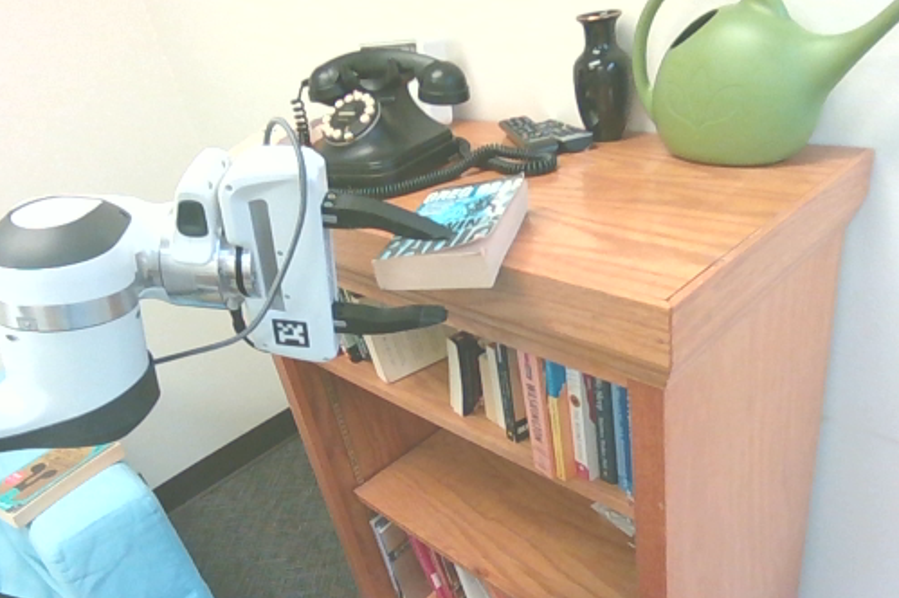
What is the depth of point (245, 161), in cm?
52.9
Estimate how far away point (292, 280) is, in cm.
59.3
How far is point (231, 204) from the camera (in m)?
0.536
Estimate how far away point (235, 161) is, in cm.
53.4
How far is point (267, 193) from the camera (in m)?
0.535
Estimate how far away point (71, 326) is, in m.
0.491
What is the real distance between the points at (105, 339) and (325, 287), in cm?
17.1
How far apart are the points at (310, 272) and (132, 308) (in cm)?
13.6
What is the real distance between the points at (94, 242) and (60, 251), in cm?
2.3
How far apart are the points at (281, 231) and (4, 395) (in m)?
0.233
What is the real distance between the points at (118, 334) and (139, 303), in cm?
3.3
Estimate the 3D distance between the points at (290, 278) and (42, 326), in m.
0.182
